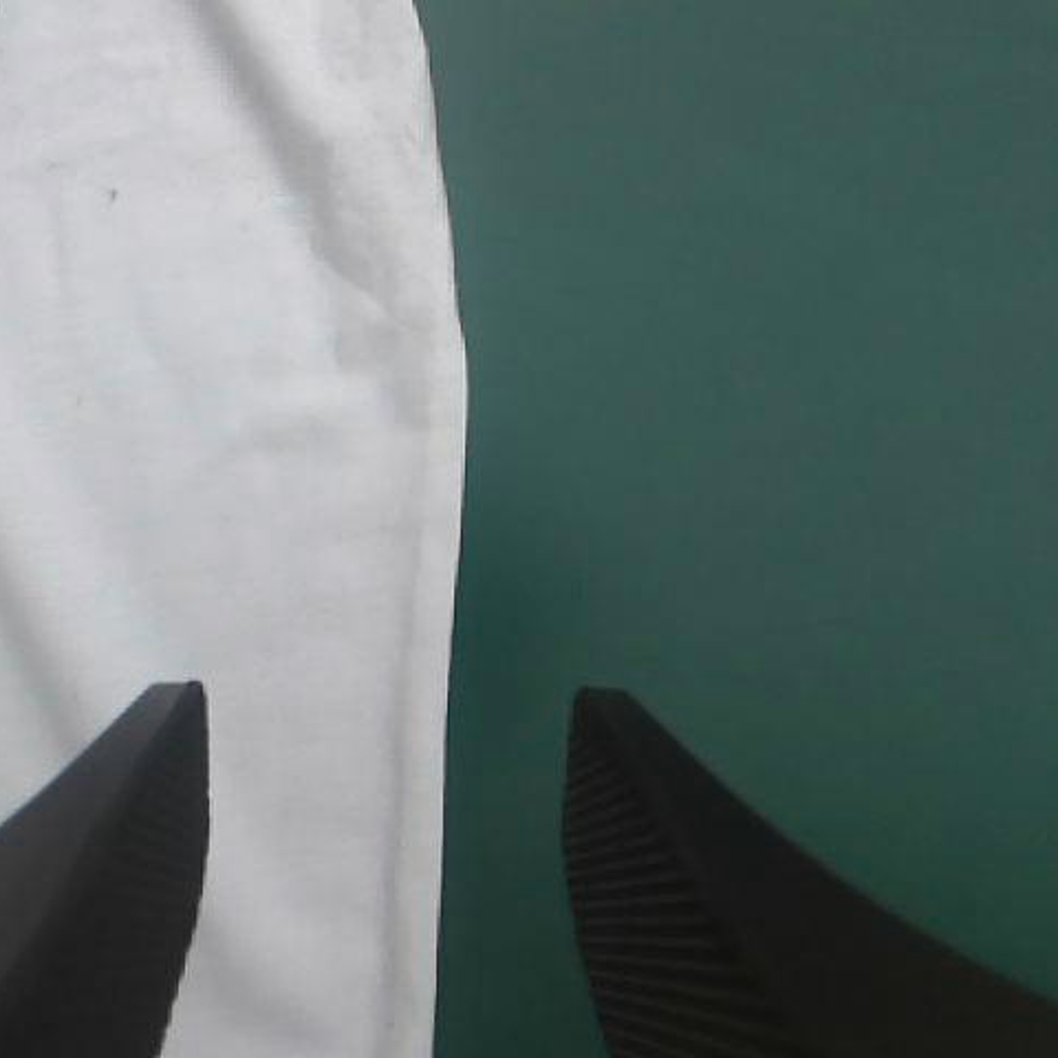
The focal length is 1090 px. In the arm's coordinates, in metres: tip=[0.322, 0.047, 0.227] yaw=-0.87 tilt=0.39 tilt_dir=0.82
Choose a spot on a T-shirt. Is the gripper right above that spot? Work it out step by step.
T-shirt: pixel (49, 397)
Where the gripper would land: (405, 630)
Offset right in the picture ≈ -0.085 m
Offset up in the picture ≈ 0.053 m
Picture right, in the arm's axes = (cos(yaw), sin(yaw)) = (cos(-0.87), sin(-0.87)) = (0.645, -0.764)
Picture up, in the arm's axes = (-sin(yaw), cos(yaw)) = (0.764, 0.645)
Move = offset right · picture right + offset up · picture up = -0.085 · (0.645, -0.764) + 0.053 · (0.764, 0.645) = (-0.014, 0.099) m
Goal = tip + move = (0.322, 0.047) + (-0.014, 0.099) = (0.308, 0.146) m
Distance to move = √((-0.014)² + 0.099²) = 0.100 m
Lined up (within 0.02 m)? 0.100 ≥ 0.02, so no
